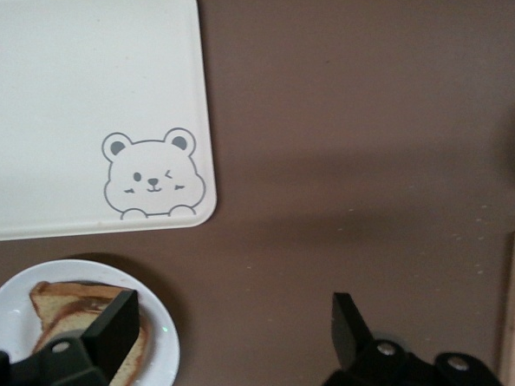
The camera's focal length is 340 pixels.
To reach the bread at x=66, y=307, the hand has to go left.
The plate at x=10, y=329 lies ahead of the gripper tips, along the gripper axis, by 0.215 metres.
Depth aside, aligning with the plate at x=10, y=329 needs a move of 0.281 metres left and 0.142 metres down.
Looking down the gripper's axis, the fingertips are behind the bread at x=66, y=307 by 0.201 metres.
